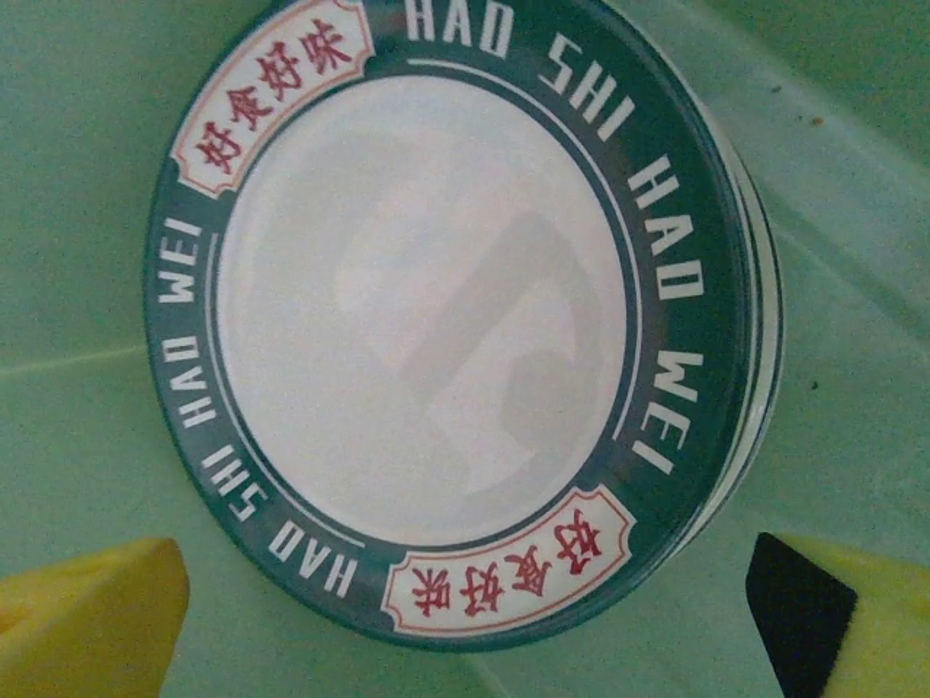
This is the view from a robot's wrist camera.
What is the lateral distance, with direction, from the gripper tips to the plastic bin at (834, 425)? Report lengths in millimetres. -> About 99 mm right, I think.
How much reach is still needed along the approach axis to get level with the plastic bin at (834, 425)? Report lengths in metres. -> About 0.06 m, forward only.
